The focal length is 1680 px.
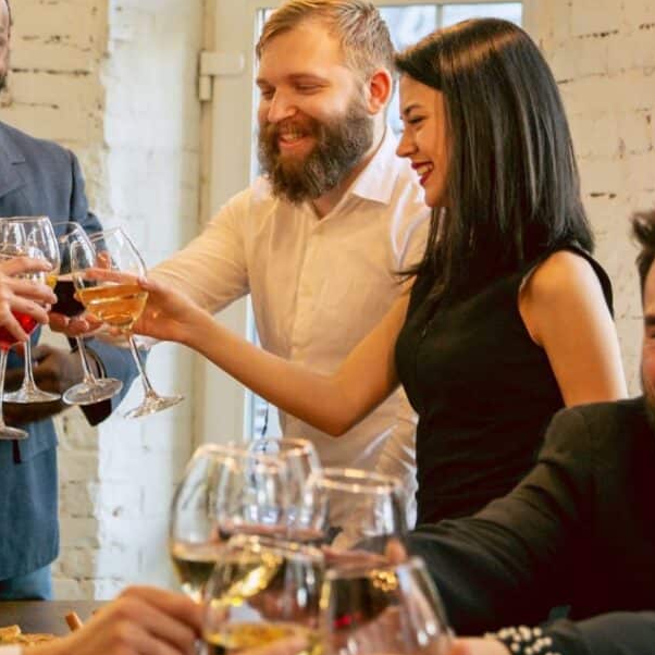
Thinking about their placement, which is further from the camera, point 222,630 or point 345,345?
point 345,345

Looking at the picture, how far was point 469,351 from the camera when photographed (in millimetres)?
2598

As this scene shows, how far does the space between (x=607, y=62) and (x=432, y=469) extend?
5.56ft

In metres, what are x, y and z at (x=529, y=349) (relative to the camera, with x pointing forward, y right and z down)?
(2.58, 0.31, 0.03)

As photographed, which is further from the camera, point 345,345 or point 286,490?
point 345,345

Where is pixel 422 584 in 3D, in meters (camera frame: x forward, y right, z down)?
(1.32, 0.07, 0.20)

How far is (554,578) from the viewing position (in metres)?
2.19

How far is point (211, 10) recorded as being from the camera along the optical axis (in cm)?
505

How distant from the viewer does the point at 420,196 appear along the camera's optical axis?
3371mm

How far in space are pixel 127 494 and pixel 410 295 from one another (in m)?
2.18

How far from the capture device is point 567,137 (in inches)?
108

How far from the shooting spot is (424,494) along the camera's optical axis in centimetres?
268

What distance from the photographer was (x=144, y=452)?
192 inches

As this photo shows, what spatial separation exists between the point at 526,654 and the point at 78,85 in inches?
131

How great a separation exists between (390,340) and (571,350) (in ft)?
1.58

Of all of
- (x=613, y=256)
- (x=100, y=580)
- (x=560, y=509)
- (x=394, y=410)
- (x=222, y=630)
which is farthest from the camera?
(x=100, y=580)

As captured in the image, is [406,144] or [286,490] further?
[406,144]

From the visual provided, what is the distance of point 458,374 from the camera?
260cm

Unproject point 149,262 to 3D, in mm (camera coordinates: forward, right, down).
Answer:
(4902, -519, -189)

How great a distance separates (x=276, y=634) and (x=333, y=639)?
0.05 metres

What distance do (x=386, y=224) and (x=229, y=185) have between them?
69.5 inches

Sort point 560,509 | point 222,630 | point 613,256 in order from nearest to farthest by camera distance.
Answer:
point 222,630 < point 560,509 < point 613,256

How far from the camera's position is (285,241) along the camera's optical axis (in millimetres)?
3436
